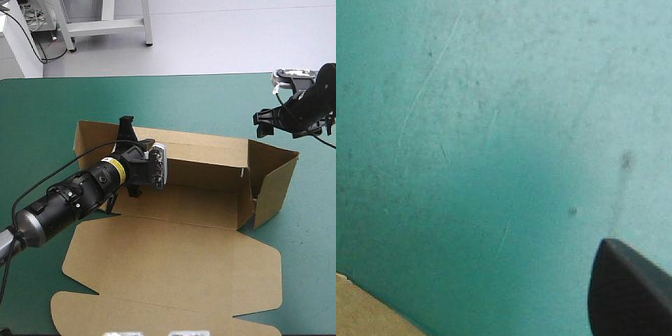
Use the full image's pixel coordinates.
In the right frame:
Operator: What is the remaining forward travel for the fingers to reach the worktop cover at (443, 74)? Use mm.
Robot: Projected onto the approach axis, the distance from the fingertips to the worktop cover at (443, 74) comes to 166mm.
